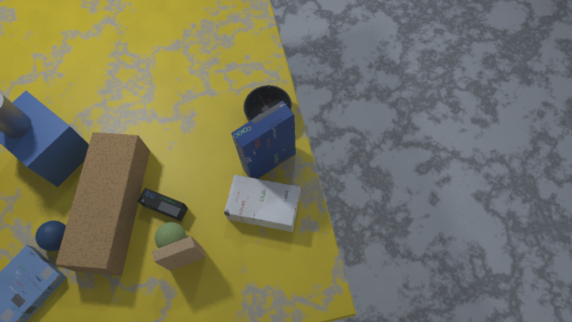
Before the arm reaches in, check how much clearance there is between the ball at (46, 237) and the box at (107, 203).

about 12 millimeters

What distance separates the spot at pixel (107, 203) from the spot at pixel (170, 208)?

about 78 millimeters

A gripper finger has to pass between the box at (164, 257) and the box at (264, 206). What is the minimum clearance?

about 49 millimeters

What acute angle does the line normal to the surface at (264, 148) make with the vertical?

about 90°

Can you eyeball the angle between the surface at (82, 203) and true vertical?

about 90°

